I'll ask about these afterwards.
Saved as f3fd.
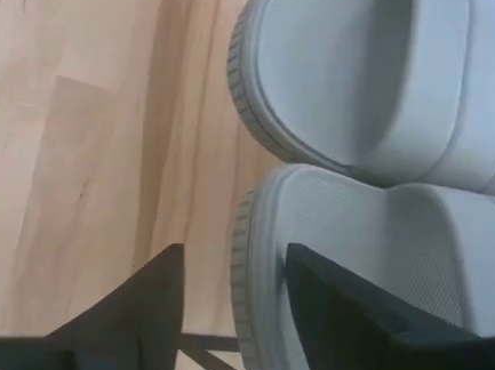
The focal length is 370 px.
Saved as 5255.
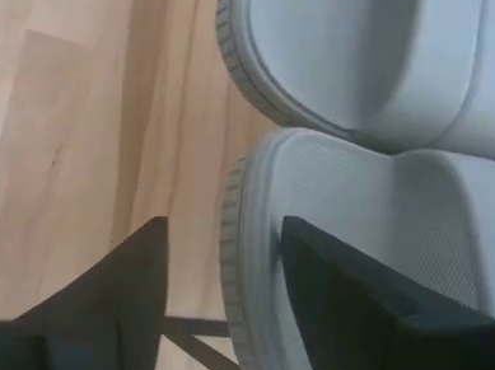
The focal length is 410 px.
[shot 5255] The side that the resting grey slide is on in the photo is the right.
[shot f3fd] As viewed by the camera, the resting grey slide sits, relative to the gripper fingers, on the right.
